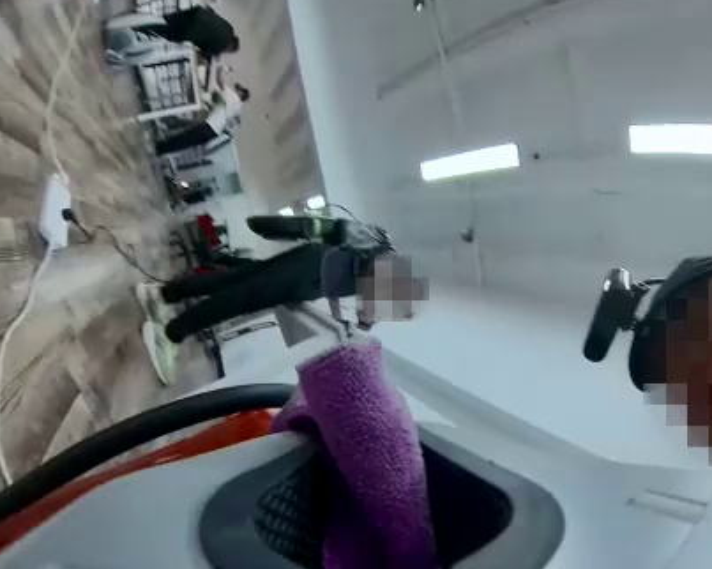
<question>Estimate how far from the lens the point at (583,225) is. Report lengths in feet. Reply in plain English.</question>
<answer>Around 6.6 feet.</answer>
<question>Estimate how far from the lens the point at (483,168) is. Report lengths in feet. Reply in plain English.</question>
<answer>Around 7.5 feet.</answer>
<question>Estimate how far from the lens the point at (417,347) is. Report lengths in feet. Reply in plain English.</question>
<answer>Around 7.2 feet.</answer>
<question>Estimate how far from the lens the point at (378,214) is. Report lengths in feet. Reply in plain English.</question>
<answer>Around 13.6 feet.</answer>
